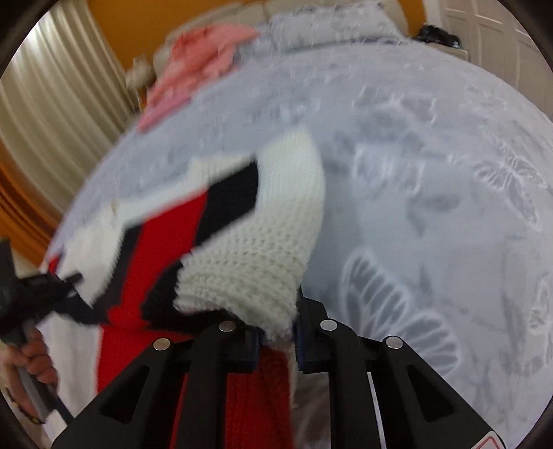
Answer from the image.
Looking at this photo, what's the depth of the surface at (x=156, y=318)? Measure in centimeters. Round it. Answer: 14
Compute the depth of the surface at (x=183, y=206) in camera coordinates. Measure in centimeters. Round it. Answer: 23
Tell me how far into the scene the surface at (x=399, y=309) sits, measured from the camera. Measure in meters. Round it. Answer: 0.12
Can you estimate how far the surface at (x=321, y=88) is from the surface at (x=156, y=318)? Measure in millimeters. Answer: 459
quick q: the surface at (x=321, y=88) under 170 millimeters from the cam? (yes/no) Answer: no
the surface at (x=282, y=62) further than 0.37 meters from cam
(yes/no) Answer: yes
